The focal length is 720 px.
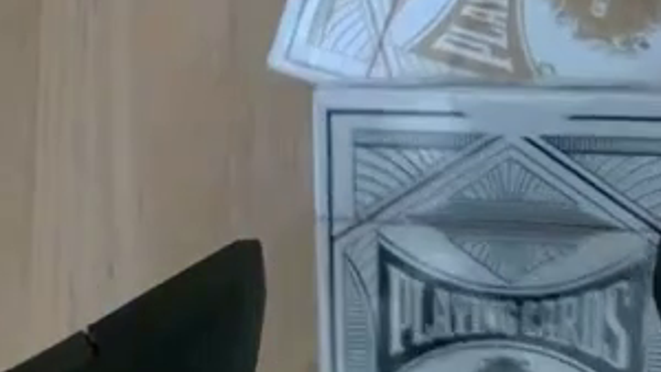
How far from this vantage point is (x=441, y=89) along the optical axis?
0.116 meters

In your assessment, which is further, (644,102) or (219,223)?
(219,223)

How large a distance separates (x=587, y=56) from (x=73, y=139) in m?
0.114

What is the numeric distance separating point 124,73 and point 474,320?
9.7cm

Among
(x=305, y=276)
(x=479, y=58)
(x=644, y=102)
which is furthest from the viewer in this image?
(x=305, y=276)

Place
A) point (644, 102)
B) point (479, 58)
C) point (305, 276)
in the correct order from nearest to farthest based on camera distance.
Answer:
point (644, 102) < point (479, 58) < point (305, 276)

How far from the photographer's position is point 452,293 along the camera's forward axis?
118 millimetres

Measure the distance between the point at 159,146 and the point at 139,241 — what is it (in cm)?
2.2

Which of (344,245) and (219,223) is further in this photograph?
(219,223)

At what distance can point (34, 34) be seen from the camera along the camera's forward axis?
16.9 centimetres

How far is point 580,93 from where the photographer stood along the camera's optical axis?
0.353ft

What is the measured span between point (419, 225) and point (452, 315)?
0.052 ft

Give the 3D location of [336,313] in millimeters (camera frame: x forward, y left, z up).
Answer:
(124, -1, -22)

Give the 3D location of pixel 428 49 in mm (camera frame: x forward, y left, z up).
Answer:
(130, -18, 25)

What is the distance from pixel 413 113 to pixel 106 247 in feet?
0.280

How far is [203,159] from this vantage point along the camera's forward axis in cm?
16.1

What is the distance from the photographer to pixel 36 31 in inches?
6.65

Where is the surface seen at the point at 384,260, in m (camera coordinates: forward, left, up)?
(0.120, -0.009, -0.012)

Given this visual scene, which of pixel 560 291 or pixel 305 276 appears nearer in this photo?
pixel 560 291

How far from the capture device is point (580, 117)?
0.107 meters

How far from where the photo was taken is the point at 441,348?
120 mm

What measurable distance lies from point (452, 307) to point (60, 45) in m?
0.109

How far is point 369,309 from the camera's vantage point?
0.122m
